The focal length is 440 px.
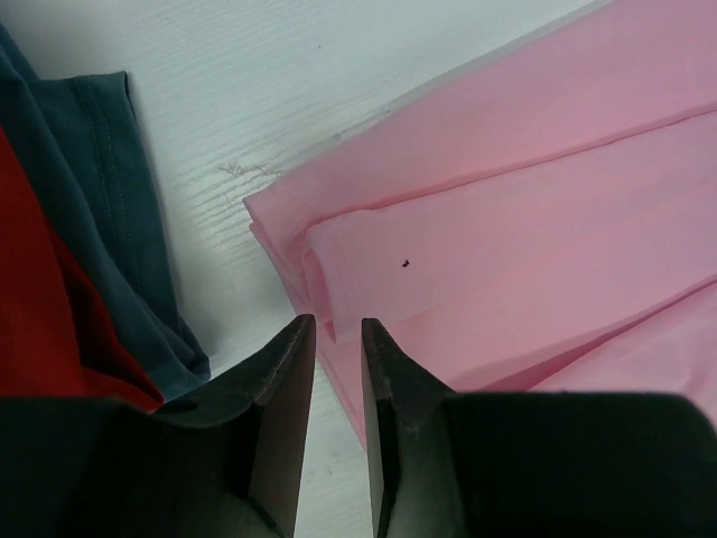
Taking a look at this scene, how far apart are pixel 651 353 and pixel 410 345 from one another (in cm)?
13.1

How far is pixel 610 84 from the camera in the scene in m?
0.205

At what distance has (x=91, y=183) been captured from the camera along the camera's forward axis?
192 mm

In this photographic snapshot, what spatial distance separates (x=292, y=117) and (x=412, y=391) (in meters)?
0.155

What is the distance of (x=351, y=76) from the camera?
0.198m

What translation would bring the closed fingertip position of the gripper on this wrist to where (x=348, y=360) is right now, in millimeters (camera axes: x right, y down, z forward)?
(3, 25, 71)

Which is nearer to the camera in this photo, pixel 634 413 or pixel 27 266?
pixel 634 413

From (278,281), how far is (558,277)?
0.144m

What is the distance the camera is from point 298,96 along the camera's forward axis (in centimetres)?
19.9

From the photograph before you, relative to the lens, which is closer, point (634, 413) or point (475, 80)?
point (634, 413)

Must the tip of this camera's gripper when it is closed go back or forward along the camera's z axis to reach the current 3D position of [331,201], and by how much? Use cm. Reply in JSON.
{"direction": "forward", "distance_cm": 5.6}

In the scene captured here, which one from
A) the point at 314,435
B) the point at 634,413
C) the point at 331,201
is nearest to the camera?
the point at 634,413

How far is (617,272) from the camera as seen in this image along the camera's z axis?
228mm

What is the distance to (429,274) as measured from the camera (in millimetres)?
213

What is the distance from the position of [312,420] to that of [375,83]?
0.569ft

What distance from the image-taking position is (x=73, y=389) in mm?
131

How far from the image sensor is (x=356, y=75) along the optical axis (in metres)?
0.198

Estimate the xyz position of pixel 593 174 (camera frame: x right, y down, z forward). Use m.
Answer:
(0.118, -0.050, 0.214)

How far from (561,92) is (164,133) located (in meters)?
0.186

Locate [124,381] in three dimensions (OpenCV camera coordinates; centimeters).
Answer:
(-8.2, 3.8, 15.5)

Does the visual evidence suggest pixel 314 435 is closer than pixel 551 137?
No

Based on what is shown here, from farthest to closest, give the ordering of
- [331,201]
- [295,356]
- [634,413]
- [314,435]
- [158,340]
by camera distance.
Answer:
[314,435]
[331,201]
[158,340]
[295,356]
[634,413]

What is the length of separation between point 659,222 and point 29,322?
0.272m

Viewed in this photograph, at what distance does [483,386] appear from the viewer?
23.6cm

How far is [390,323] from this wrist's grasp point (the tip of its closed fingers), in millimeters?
68

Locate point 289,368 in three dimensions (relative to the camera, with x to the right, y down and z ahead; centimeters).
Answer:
(-1.5, 2.1, 10.2)

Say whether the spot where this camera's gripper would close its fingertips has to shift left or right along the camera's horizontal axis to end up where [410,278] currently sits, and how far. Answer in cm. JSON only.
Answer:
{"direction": "right", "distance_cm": 3.2}
